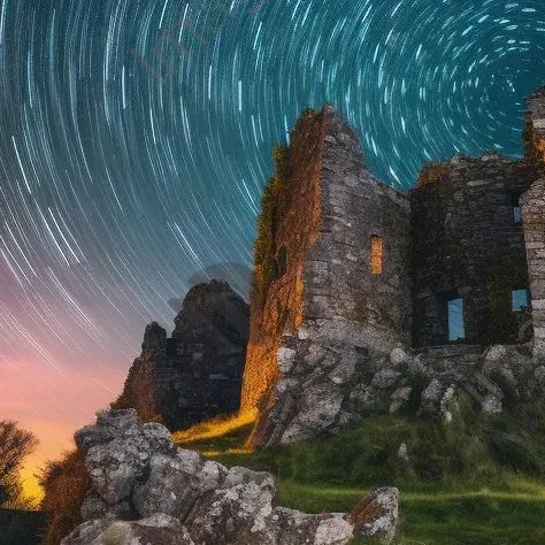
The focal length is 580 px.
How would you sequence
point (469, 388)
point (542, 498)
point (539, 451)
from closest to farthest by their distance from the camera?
point (542, 498) < point (539, 451) < point (469, 388)

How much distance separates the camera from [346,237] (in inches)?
636

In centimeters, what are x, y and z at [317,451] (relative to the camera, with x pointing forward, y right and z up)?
(1035, 88, -311)

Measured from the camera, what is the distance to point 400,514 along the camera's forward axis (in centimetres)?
709

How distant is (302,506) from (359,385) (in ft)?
17.4

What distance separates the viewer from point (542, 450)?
937 cm

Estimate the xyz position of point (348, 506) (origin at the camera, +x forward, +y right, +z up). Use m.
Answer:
(7.75, 1.07, -3.06)

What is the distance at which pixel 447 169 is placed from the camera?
18511 mm

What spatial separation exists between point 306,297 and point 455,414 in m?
5.63

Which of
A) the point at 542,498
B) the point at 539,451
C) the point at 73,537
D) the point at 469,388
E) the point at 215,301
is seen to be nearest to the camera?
the point at 73,537

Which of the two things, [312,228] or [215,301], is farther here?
[215,301]

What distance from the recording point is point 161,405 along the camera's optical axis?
20.4 meters

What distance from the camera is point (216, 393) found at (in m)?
21.0

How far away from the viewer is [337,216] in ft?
53.0

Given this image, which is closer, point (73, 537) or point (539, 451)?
point (73, 537)

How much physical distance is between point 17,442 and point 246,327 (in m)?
10.9

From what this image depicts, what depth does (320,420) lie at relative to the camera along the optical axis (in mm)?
11541

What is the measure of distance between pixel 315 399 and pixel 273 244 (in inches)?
307

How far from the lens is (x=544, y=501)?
24.0 ft

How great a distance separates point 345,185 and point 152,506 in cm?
1259

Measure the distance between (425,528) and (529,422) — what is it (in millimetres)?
4696

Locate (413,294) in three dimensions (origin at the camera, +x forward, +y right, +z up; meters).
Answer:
(17.78, 4.53, -0.69)

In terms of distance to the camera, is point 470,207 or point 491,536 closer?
point 491,536
